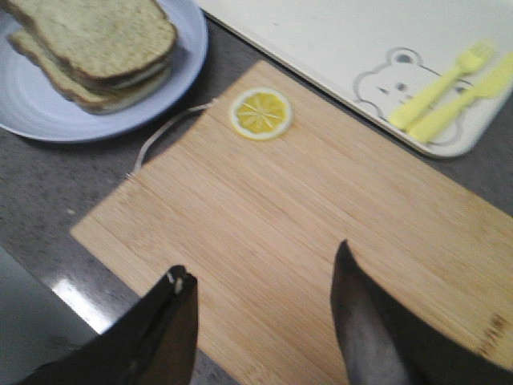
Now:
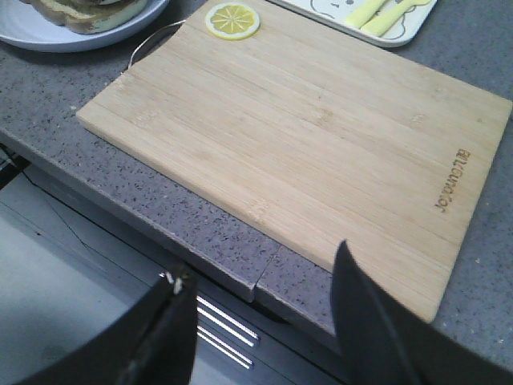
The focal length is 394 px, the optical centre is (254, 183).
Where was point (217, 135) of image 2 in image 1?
[223, 272]
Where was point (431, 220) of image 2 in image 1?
out of view
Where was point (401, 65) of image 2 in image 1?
[445, 191]
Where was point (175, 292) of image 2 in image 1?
on the gripper
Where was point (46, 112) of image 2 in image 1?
[41, 215]
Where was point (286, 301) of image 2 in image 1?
out of view
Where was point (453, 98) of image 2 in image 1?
[502, 244]
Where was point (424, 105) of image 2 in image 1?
[467, 251]
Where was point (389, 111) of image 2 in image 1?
[425, 257]
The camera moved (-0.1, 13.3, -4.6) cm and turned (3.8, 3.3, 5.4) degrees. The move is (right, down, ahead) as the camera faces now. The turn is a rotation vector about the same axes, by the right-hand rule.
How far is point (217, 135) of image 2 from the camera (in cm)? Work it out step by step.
In image 1: (223, 272)
Lens distortion: small
Corrected for the turn = (223, 272) rotated by (-3.8, -3.3, -5.4) degrees = (209, 304)
Parallax in y = 304 - 135 = 169 px
Pixels from centre = 304 - 183 = 121 px
Depth = (focal length · move down - pixels from centre · move ahead) / parallax = (394 · 13.3 - 121 · (-4.6)) / 169 = (5240.2 - (-556.6)) / 169 = 5796.8 / 169 = 34.3 cm
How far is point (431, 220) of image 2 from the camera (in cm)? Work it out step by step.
In image 1: out of view, so can't triangulate
Estimated depth ≈ 30.8 cm
